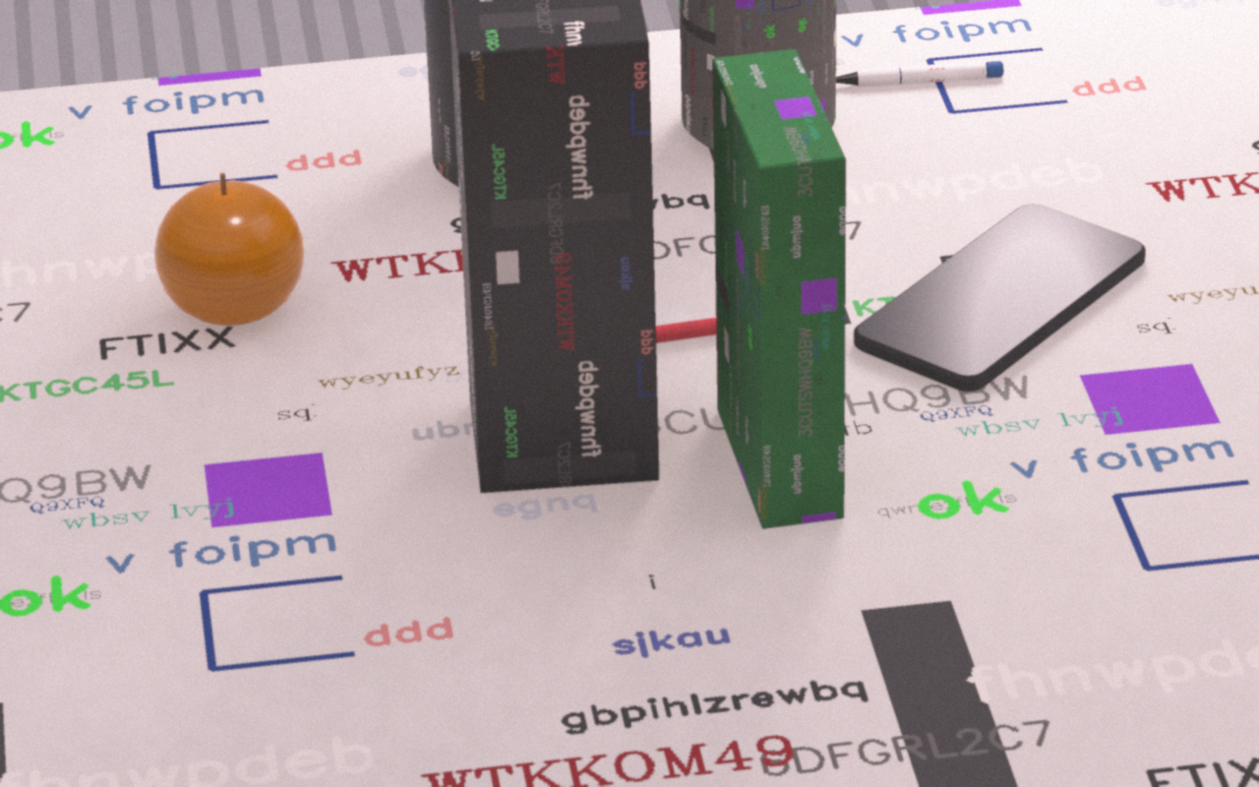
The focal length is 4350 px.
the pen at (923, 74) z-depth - 209cm
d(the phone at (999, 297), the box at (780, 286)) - 22cm
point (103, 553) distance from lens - 178cm
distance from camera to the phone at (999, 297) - 191cm
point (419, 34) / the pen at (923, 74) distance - 176cm
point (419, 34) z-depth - 381cm
